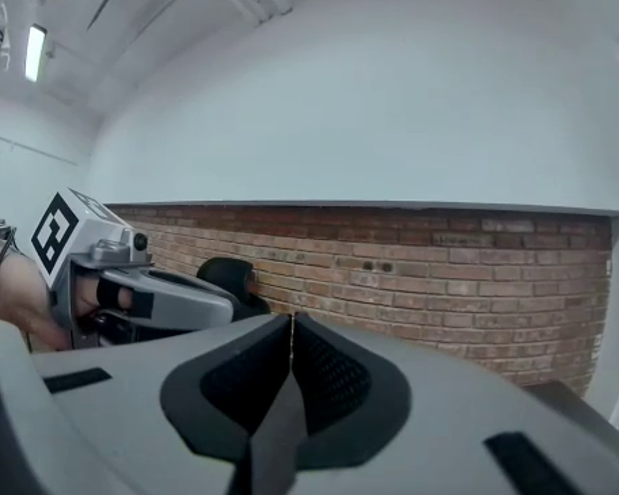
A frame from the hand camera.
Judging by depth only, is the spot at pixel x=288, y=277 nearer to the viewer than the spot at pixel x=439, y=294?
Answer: nope
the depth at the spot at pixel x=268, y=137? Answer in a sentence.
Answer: The z-distance from the camera to the spot at pixel x=268, y=137 is 32.4 inches.
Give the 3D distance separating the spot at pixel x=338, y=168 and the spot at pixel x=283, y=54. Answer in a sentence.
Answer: The real-world distance between the spot at pixel x=338, y=168 and the spot at pixel x=283, y=54 is approximately 31.8 inches.
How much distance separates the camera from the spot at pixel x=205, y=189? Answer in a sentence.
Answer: The estimated depth of the spot at pixel x=205, y=189 from the camera is 37.5 inches.
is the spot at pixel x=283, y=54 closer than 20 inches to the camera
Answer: nope
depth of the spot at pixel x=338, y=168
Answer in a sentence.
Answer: In camera coordinates, the spot at pixel x=338, y=168 has a depth of 27.7 inches.
